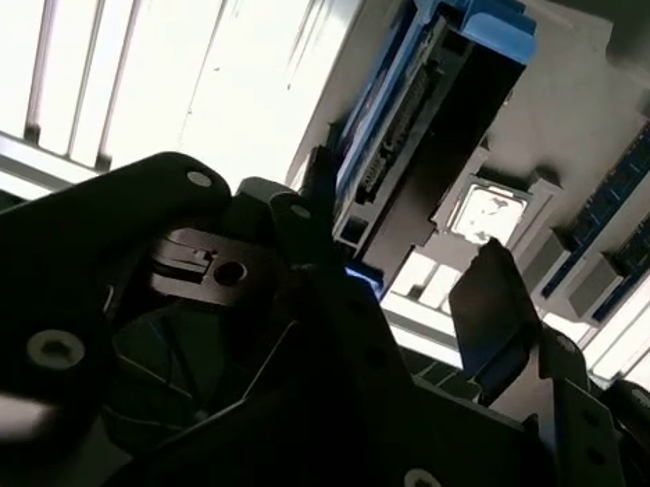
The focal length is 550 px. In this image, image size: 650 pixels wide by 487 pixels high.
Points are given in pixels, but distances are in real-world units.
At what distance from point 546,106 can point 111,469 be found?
27.0 cm

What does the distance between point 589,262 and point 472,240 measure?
75 millimetres

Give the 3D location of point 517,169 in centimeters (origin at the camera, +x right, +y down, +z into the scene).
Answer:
(10.4, -4.0, 29.2)

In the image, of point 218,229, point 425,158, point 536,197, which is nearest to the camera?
point 218,229

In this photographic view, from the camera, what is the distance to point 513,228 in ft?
0.97

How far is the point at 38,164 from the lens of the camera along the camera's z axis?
0.32 m

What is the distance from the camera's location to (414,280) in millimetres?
341

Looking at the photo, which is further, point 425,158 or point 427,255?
point 427,255

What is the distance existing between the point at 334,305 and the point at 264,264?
1.03 inches

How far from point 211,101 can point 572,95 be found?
18.7 cm

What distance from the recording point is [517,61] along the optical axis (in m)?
0.13

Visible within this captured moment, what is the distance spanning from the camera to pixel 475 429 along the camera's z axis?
0.09m

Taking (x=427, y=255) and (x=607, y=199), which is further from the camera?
(x=427, y=255)

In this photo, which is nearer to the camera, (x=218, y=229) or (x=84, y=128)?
(x=218, y=229)

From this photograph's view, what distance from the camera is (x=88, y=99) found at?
0.30 m

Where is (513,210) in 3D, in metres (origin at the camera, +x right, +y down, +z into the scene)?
(0.102, -0.018, 0.291)

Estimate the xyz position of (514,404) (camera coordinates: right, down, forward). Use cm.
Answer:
(3.9, 3.3, 11.0)

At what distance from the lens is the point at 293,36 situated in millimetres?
278

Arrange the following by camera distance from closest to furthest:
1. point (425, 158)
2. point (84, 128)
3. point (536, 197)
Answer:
point (425, 158), point (536, 197), point (84, 128)

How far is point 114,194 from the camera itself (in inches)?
3.71

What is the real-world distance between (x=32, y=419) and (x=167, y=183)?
5.1 cm

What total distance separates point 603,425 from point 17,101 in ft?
1.05

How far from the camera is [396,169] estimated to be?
0.470 feet
